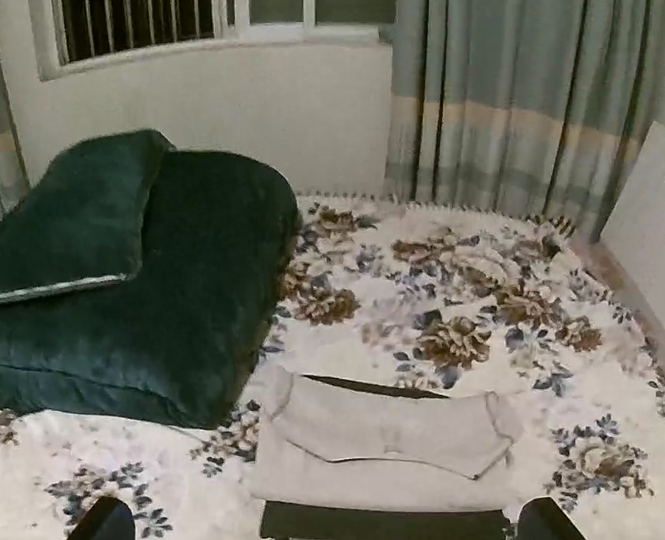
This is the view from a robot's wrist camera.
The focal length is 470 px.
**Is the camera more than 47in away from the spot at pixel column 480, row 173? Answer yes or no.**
yes

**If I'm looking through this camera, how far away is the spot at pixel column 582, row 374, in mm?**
840mm

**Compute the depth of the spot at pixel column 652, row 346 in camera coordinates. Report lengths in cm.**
92.0cm

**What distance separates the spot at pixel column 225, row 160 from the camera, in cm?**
117.3cm

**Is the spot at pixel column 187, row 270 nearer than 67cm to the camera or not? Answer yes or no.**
no

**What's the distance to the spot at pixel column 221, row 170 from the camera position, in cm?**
113.3cm

